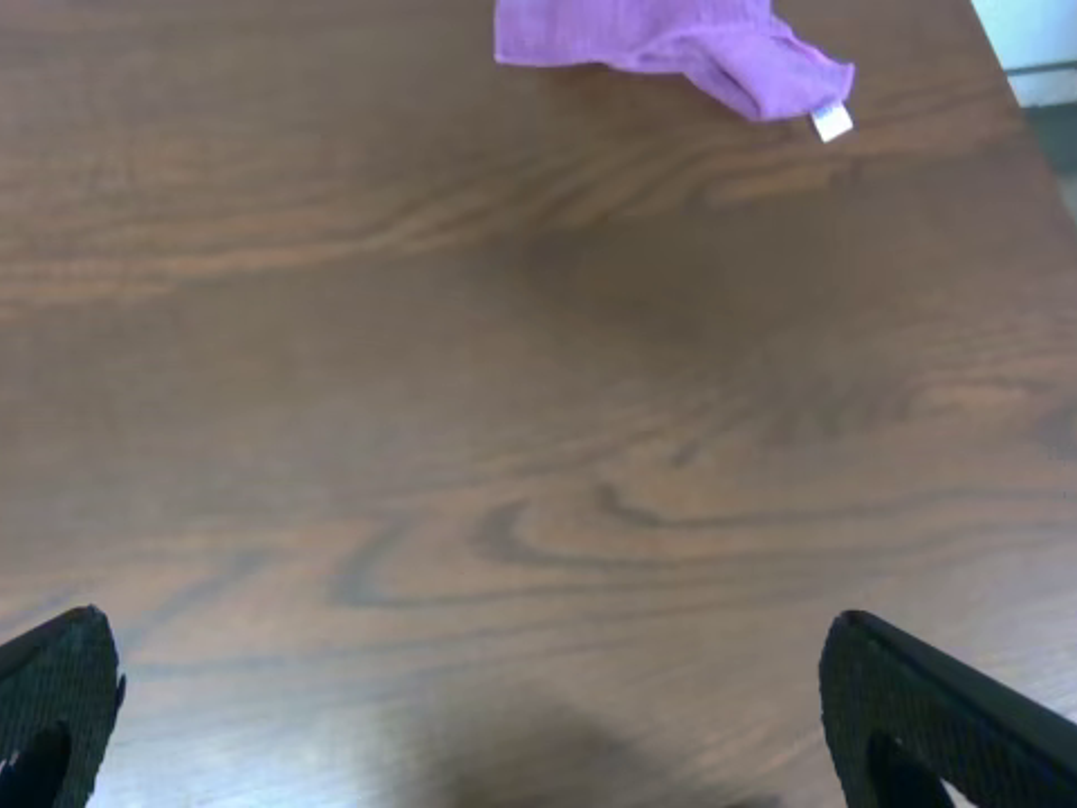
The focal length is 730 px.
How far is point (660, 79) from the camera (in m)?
0.541
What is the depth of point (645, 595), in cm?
44.4
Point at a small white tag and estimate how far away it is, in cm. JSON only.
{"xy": [831, 120], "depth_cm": 52.0}
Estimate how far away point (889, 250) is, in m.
0.517
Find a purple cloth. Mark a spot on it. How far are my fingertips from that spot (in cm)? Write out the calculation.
Where the fingertips would meet: pixel (456, 668), depth: about 9.5 cm
Purple cloth: pixel (716, 41), depth: about 50.3 cm
Ahead = object depth - fingertip depth = 50.3 - 9.5 = 40.8 cm
Right of the fingertips: about 18.0 cm
Down from the fingertips: about -28.4 cm
Straight-line distance = sqrt(ahead^2 + right^2 + down^2) = sqrt(40.8^2 + 18.0^2 + (-28.4)^2) = 52.9 cm
